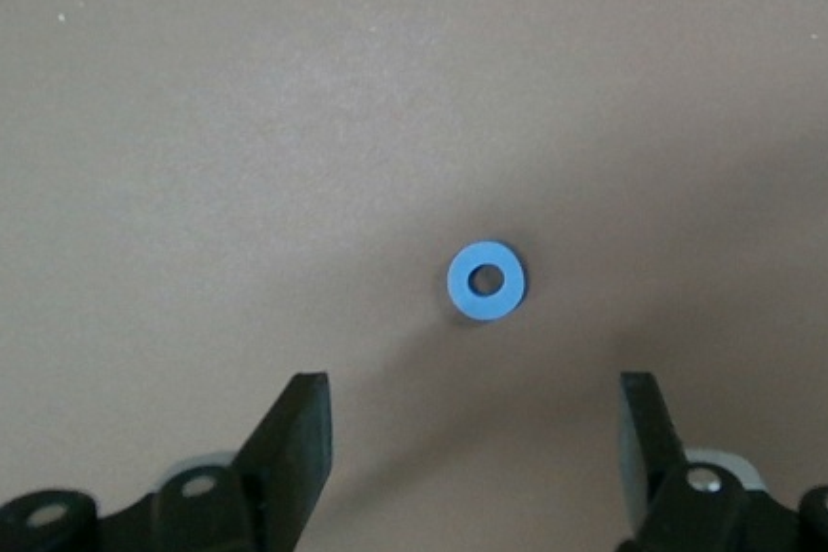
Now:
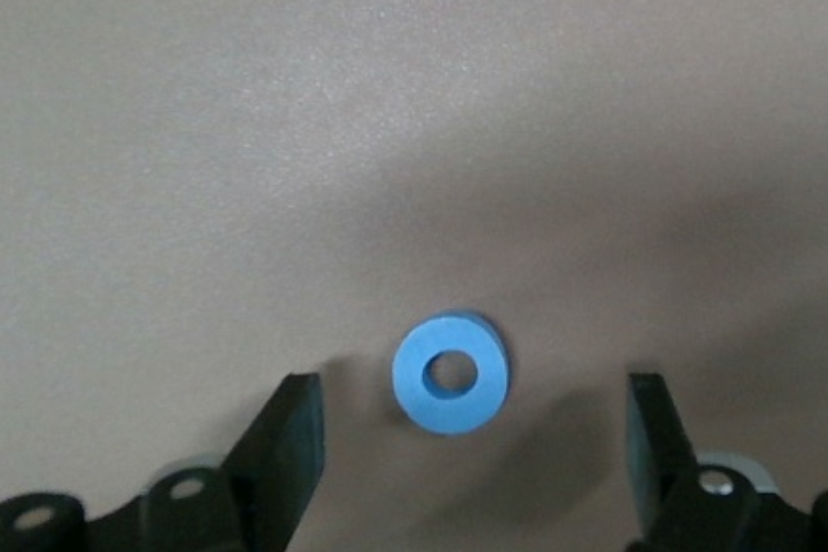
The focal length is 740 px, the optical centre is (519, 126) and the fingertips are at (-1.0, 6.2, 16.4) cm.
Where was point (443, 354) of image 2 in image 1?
[481, 266]
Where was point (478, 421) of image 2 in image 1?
[507, 310]
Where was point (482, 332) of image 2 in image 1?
[507, 251]
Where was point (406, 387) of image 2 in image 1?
[456, 289]
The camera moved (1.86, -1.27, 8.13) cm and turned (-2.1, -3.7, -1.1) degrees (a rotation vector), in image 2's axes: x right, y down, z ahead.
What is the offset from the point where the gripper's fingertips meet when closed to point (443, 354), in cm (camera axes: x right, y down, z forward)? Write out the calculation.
In image 1: (481, 266)
Lens distortion: small
Without the rotation = (481, 266) rotated by (2.1, 3.7, 1.1) degrees = (527, 238)
Disparity in y = 238 - 354 = -116 px
Pixels from centre = 238 - 126 = 112 px
Depth = (focal length * move down - pixels from centre * move ahead) / disparity = (740 * (-1.27) - 112 * 8.13) / (-116) = (-939.8 - 910.56) / (-116) = -1850.36 / (-116) = 16.0 cm
Right of the camera = (x - centre x) * depth / focal length = (443 - 519) * 16.0 / 740 = -1.6 cm
Down from the camera = (y - centre y) * depth / focal length = (354 - 126) * 16.0 / 740 = 4.9 cm
From the fingertips = (right, down, depth) - fingertips = (-1.6, 4.9, 16.0) - (-1.0, 6.2, 16.4) = (-0.6, -1.3, -0.4) cm
Between the fingers? maybe
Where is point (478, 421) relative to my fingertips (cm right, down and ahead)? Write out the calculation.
In image 1: (507, 310)
Lens distortion: small
Without the rotation = (507, 310) rotated by (2.1, 3.7, 1.1) degrees = (551, 282)
Disparity in y = 282 - 421 = -139 px
Pixels from centre = 282 - 126 = 156 px
Depth = (focal length * move down - pixels from centre * move ahead) / disparity = (740 * (-1.27) - 156 * 8.13) / (-139) = (-939.8 - 1268.28) / (-139) = -2208.08 / (-139) = 15.9 cm
Right of the camera = (x - centre x) * depth / focal length = (478 - 519) * 15.9 / 740 = -0.9 cm
Down from the camera = (y - centre y) * depth / focal length = (421 - 126) * 15.9 / 740 = 6.3 cm
From the fingertips = (right, down, depth) - fingertips = (-0.9, 6.3, 15.9) - (-1.0, 6.2, 16.4) = (0.1, 0.1, -0.5) cm
Between the fingers? yes
